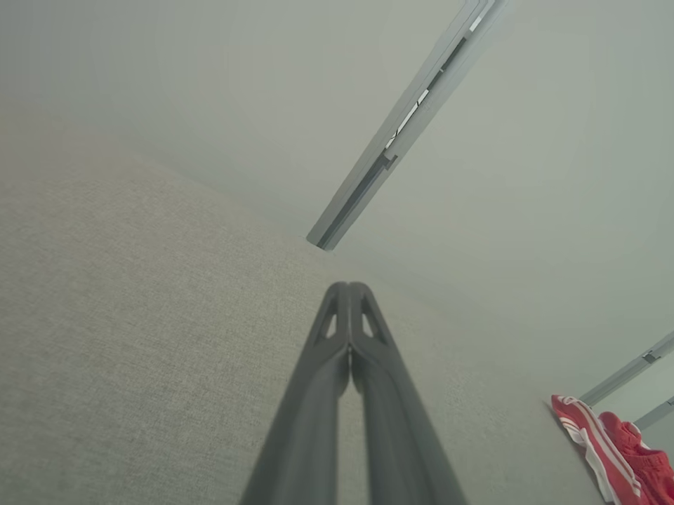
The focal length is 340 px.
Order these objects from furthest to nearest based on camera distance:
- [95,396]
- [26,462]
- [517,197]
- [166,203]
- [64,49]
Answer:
[517,197]
[64,49]
[166,203]
[95,396]
[26,462]

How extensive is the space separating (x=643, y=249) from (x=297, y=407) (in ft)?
3.51

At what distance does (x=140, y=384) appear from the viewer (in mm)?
193

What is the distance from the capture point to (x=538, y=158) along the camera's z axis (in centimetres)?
70.8

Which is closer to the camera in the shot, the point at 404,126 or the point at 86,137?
the point at 86,137

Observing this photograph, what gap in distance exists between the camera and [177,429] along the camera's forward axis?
0.18 metres

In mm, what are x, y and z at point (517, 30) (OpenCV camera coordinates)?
(324, -401, 605)

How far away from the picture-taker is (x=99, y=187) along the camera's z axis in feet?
1.02

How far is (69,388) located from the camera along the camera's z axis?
0.17 m

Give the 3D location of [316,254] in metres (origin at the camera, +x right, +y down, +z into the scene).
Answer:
(-0.026, 0.003, 0.463)

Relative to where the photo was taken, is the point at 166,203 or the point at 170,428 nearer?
the point at 170,428

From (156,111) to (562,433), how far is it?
857 mm

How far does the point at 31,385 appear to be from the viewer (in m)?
0.16

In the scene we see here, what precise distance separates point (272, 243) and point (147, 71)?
45.8 centimetres

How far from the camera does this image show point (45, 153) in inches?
12.17

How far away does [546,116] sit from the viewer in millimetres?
669

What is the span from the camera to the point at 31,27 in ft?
1.94

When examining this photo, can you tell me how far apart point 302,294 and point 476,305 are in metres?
0.67

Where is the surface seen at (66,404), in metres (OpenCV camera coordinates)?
(-0.131, 0.074, 0.166)

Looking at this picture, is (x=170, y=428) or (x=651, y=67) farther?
(x=651, y=67)

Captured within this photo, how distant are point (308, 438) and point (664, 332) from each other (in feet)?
4.31

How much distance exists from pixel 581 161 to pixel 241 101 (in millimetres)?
704

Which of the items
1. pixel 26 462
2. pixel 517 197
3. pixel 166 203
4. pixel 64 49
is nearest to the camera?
pixel 26 462
